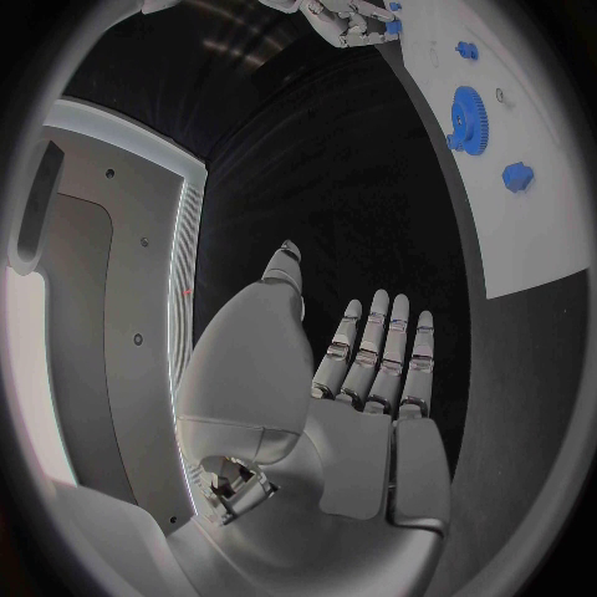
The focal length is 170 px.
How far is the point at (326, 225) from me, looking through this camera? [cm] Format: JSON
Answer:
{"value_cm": 56.3}
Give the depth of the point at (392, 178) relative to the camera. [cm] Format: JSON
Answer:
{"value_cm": 45.9}
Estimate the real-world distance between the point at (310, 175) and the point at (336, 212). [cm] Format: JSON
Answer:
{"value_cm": 20.0}
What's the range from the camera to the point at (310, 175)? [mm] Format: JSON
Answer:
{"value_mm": 623}
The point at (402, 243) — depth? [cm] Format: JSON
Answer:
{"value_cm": 44.0}
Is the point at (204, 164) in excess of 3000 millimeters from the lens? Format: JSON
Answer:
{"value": false}
